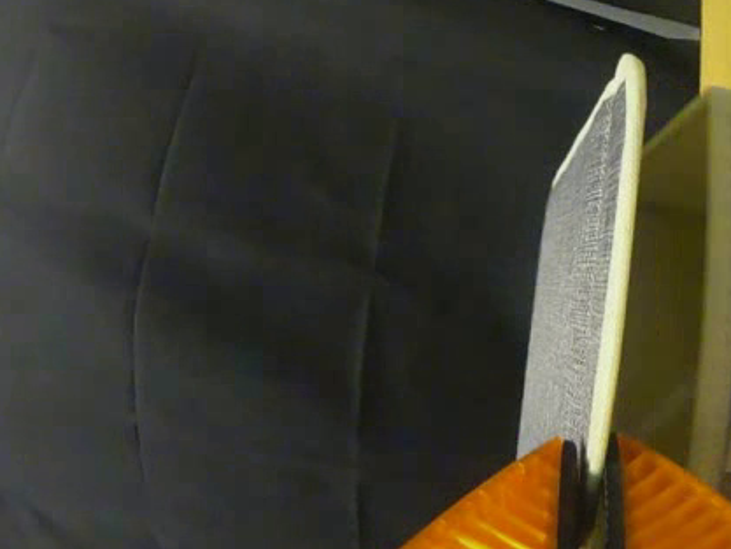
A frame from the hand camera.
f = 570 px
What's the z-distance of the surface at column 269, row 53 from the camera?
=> about 94.9 cm
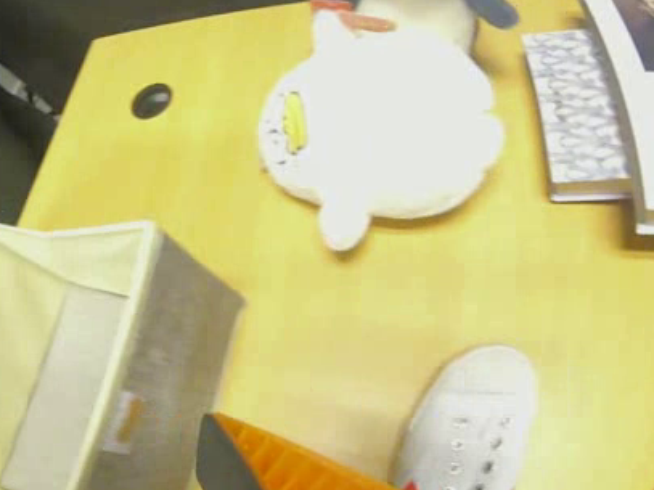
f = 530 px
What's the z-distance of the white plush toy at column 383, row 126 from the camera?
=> about 37.3 cm
